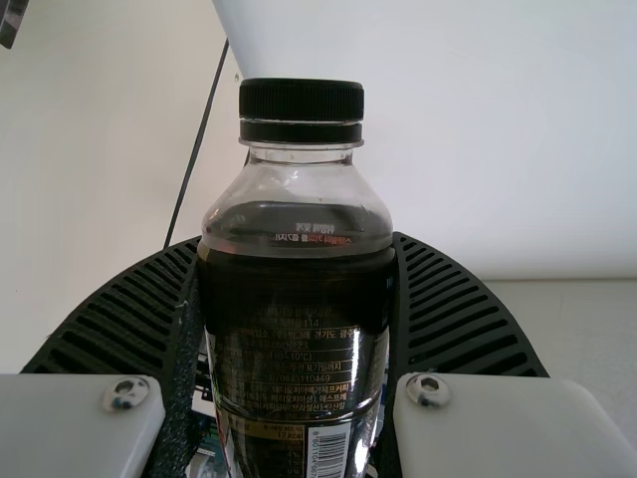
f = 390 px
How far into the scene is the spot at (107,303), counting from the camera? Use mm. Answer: 94
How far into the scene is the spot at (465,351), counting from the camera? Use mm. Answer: 80
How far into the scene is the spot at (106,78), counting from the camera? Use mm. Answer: 398
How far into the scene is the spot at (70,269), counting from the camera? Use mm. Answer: 413
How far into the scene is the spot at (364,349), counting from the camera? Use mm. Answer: 108
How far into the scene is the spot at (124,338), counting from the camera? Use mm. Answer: 84
